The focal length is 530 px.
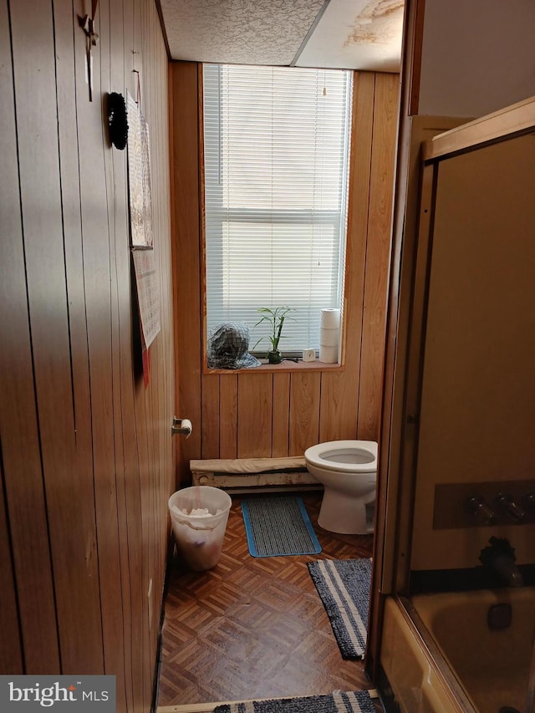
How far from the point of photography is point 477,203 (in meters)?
1.68

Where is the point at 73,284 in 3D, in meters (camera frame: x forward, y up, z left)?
(0.74, 0.10, 0.27)

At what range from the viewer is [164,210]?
238cm

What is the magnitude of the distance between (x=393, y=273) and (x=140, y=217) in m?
0.80

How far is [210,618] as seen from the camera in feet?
7.18

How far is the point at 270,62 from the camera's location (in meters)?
2.83

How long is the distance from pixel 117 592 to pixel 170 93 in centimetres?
256

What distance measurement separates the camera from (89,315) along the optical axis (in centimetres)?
83

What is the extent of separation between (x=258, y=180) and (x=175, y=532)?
204cm

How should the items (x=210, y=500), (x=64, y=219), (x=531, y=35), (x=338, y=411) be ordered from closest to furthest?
(x=64, y=219)
(x=531, y=35)
(x=210, y=500)
(x=338, y=411)

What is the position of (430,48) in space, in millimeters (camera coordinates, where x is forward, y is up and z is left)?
(1498, 876, -462)

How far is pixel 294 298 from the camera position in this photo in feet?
11.0

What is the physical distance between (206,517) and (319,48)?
7.55ft

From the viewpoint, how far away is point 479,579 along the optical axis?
183 cm

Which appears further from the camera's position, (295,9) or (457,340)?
(295,9)

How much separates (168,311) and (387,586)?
4.94 ft

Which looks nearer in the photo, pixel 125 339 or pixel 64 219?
pixel 64 219

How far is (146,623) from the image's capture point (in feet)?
5.09

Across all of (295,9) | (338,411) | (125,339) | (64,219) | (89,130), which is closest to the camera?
(64,219)

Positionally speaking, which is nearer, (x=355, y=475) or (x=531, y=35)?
(x=531, y=35)

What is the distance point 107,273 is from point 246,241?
2333mm

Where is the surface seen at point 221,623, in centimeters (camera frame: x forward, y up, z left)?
(216, -109, 19)

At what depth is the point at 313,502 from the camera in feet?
10.5
